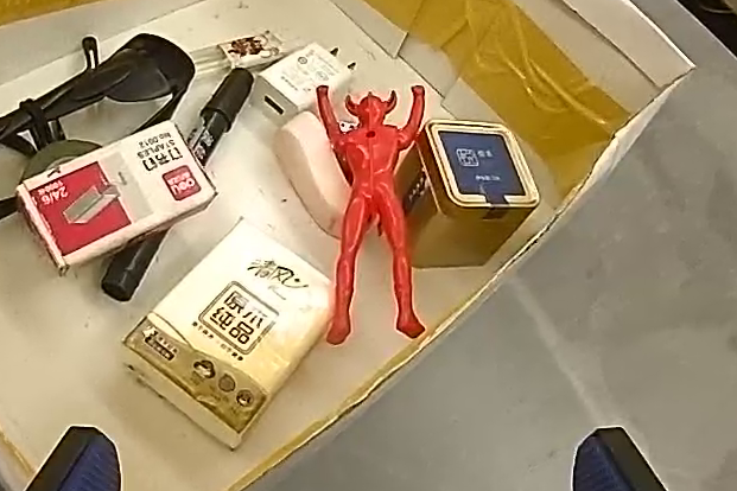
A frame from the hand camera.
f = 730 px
> To land on the tissue pack, should the red staple box @ <115, 198> move up or down on screen?
down
> Can you confirm whether the tissue pack is wider than 21 mm? Reply YES or NO.
YES
> which direction does the tissue pack need to be dragged to reach the white cardboard box @ <596, 20>, right or left?
right
> Which way, left or right, should the red staple box @ <115, 198> be dragged across the image to reach the white cardboard box @ <596, 20>?
right
> Seen from the wrist camera, is moving the gold tin @ <474, 190> toward the white cardboard box @ <596, 20> a move to the right or to the left?
right
> Down or up in the picture: which way must the white cardboard box @ <596, 20> go to end up at the tissue pack?
down
